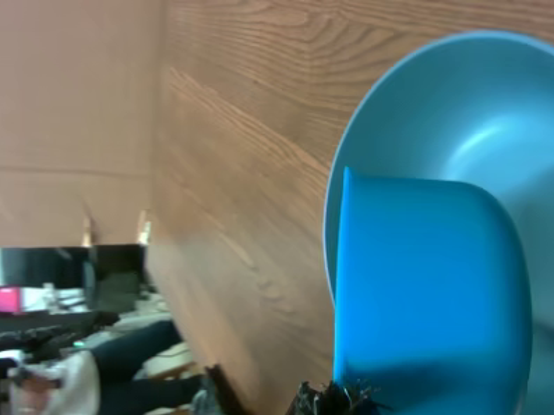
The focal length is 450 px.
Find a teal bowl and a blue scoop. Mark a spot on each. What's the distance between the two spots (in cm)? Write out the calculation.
Teal bowl: pixel (490, 113), depth ≈ 22.4 cm
Blue scoop: pixel (434, 308), depth ≈ 10.4 cm
Difference across the image ≈ 9.6 cm
Depth difference = 22.4 − 10.4 = 12.0 cm
Distance = √(difference across the image² + depth difference²) = √(9.6² + 12.0²) = 15.4 cm
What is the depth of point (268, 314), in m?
0.53
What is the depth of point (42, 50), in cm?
69.4
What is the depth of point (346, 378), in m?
0.10
